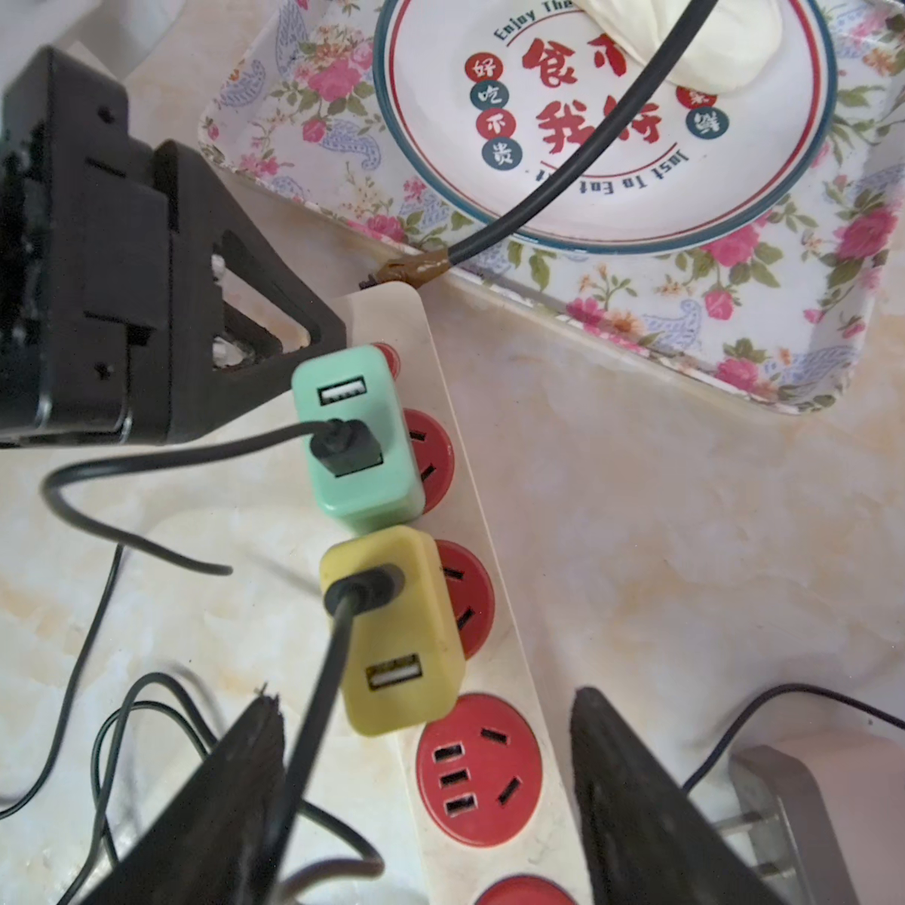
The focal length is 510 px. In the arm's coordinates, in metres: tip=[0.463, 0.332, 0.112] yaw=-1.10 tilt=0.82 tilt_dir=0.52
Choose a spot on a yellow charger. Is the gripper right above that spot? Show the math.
Yellow charger: pixel (395, 626)
Spot straight below the gripper: (433, 712)
Gap right in the picture ≈ -0.008 m
Gap up in the picture ≈ 0.017 m
Picture right, in the arm's axes = (cos(yaw), sin(yaw)) = (cos(-1.10), sin(-1.10)) = (0.454, -0.891)
Picture up, in the arm's axes = (-sin(yaw), cos(yaw)) = (0.891, 0.454)
Move = gap right × picture right + gap up × picture up = -0.008 × (0.454, -0.891) + 0.017 × (0.891, 0.454) = (0.012, 0.015) m
Target = tip + move = (0.463, 0.332) + (0.012, 0.015) = (0.475, 0.347) m
Length of the move = √(0.012² + 0.015²) = 0.019 m
Lined up (within 0.02 m)? 0.019 < 0.02, so yes
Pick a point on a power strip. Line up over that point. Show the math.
Power strip: pixel (391, 311)
Spot straight below the gripper: (433, 712)
Gap right in the picture ≈ -0.018 m
Gap up in the picture ≈ 0.124 m
Picture right, in the arm's axes = (cos(yaw), sin(yaw)) = (cos(-1.10), sin(-1.10)) = (0.454, -0.891)
Picture up, in the arm's axes = (-sin(yaw), cos(yaw)) = (0.891, 0.454)
Move = gap right × picture right + gap up × picture up = -0.018 × (0.454, -0.891) + 0.124 × (0.891, 0.454) = (0.102, 0.072) m
Target = tip + move = (0.463, 0.332) + (0.102, 0.072) = (0.565, 0.404) m
Length of the move = √(0.102² + 0.072²) = 0.125 m
Already lined up (within 0.02 m)? 0.125 ≥ 0.02, so no
